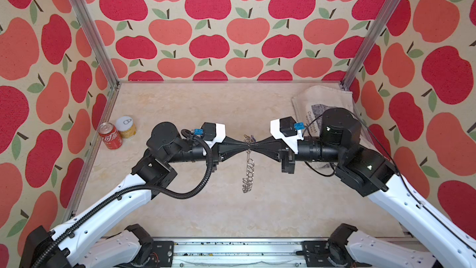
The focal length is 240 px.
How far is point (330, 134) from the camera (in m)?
0.483
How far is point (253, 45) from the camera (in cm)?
113.2
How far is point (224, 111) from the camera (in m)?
1.128
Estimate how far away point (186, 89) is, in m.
1.217
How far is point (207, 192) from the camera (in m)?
0.882
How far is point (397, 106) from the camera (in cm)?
92.3
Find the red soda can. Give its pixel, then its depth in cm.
(112, 137), 93.1 cm
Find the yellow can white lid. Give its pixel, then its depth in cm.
(125, 124), 101.2 cm
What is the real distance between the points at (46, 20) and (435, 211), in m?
1.122
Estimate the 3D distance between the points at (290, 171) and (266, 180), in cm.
38.5
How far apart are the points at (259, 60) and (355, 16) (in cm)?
43.8
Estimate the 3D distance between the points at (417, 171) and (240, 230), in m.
0.615
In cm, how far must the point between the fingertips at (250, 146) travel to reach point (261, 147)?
3.5
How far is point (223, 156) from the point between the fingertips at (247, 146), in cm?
6.4
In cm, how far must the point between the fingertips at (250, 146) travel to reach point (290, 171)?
10.6
